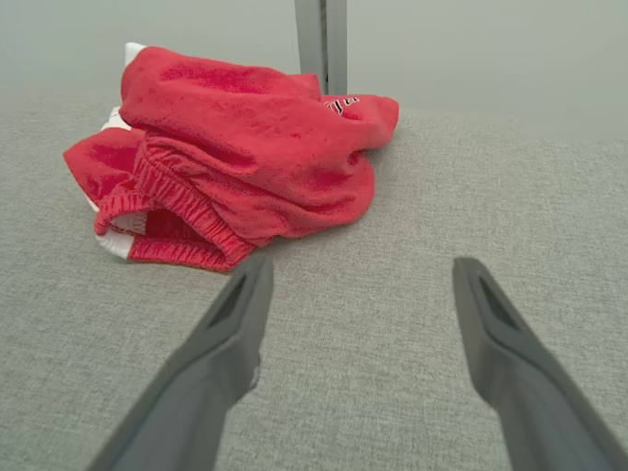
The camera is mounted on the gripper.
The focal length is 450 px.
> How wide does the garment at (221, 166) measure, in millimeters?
108
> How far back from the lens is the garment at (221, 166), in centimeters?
21.4
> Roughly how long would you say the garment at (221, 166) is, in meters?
0.170
